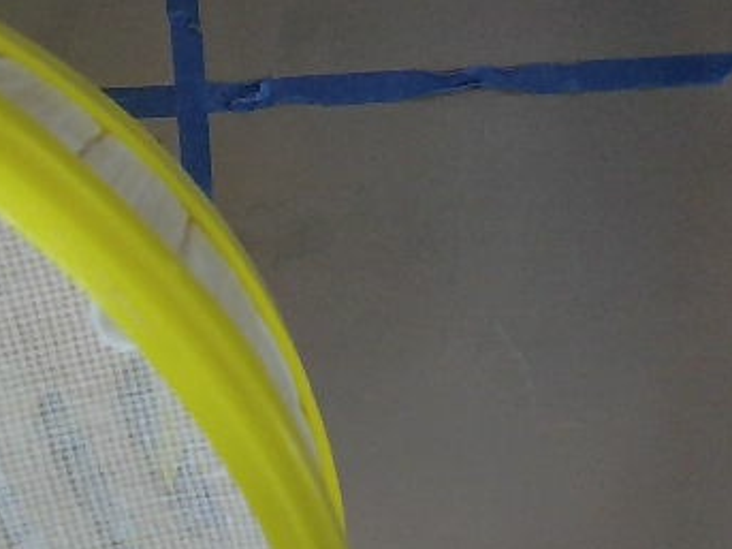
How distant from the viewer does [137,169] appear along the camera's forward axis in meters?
0.117

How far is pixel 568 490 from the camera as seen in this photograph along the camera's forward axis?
0.373 metres

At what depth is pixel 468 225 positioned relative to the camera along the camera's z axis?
34.1 cm

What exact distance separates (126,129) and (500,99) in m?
0.219

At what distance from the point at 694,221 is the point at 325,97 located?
13.3 centimetres

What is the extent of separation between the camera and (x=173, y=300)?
0.104 m

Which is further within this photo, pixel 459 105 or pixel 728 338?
pixel 728 338

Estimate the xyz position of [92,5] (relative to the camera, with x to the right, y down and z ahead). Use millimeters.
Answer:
(-86, -85, 309)

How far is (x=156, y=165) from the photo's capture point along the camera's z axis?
12.6 centimetres

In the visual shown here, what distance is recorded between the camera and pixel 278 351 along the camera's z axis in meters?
0.129

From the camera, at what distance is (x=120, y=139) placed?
0.121 m

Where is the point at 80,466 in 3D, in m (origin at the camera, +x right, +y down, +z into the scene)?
(-0.043, 0.029, 0.144)

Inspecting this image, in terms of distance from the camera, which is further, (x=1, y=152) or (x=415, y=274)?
(x=415, y=274)

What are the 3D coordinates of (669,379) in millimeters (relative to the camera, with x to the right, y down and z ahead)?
(108, 38, 365)

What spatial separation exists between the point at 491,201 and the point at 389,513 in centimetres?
12.2

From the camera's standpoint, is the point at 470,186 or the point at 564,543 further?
the point at 564,543

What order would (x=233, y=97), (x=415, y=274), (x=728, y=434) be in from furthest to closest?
(x=728, y=434) → (x=415, y=274) → (x=233, y=97)

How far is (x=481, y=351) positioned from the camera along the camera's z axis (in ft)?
1.162

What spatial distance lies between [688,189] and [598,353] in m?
0.064

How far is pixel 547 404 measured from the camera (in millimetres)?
362

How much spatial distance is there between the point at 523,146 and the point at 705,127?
6.0 cm

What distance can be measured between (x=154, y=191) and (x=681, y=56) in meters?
0.258

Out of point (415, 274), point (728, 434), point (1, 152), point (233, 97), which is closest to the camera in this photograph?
point (1, 152)
